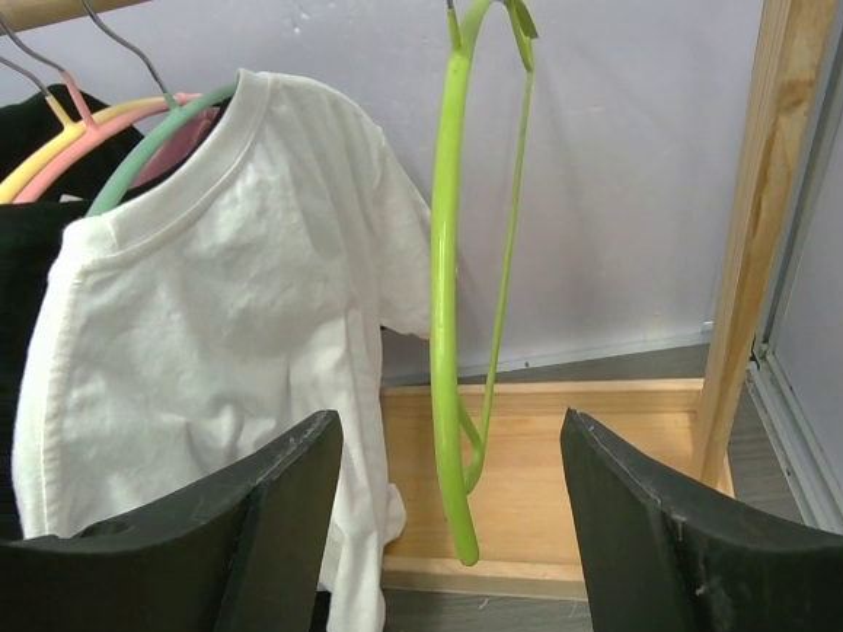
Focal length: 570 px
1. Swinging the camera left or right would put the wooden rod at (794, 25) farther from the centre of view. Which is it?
left
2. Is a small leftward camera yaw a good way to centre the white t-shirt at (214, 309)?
yes
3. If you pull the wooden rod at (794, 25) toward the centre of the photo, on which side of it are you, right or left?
left
